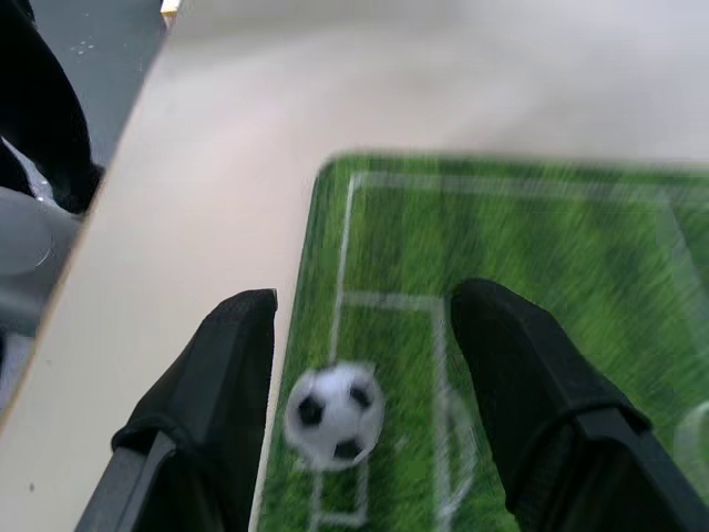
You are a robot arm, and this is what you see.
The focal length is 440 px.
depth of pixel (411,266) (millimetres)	136
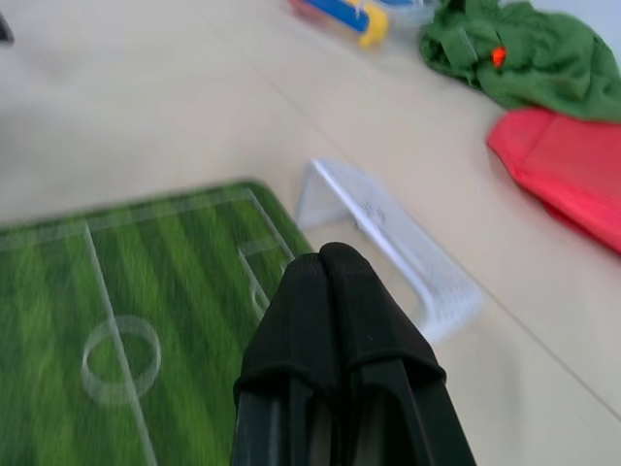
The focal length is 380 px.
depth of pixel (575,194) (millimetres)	329
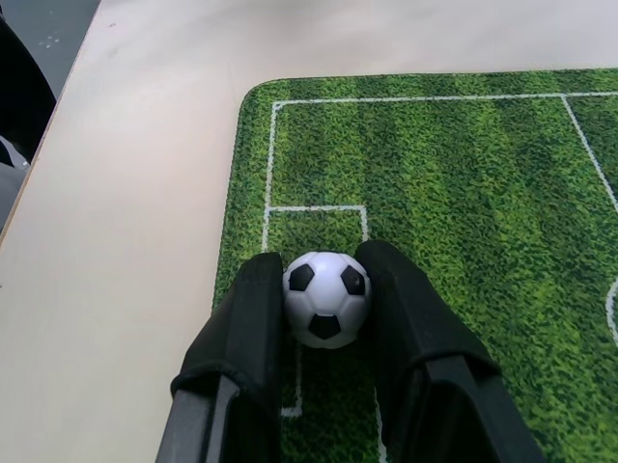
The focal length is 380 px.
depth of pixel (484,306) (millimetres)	97
